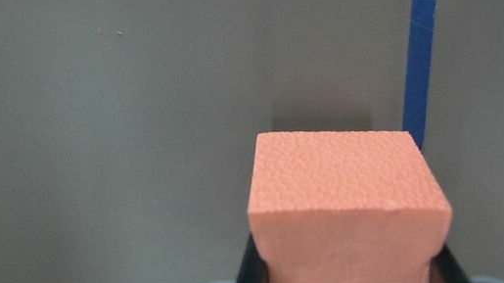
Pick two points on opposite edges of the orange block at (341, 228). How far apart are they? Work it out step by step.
Physical span: about 5.6 cm
Endpoints: (251, 228), (447, 228)
Span in pixels = 447 - 251 = 196 px
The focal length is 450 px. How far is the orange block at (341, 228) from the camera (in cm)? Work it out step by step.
Distance = focal length * physical span / span in pixels = 450 * 5.6 / 196 = 12.9 cm
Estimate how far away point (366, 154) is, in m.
0.157
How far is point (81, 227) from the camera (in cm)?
20.0
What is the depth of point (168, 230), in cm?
20.1
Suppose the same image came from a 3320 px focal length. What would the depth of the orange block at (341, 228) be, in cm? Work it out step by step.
Distance = focal length * physical span / span in pixels = 3320 * 5.6 / 196 = 94.9 cm
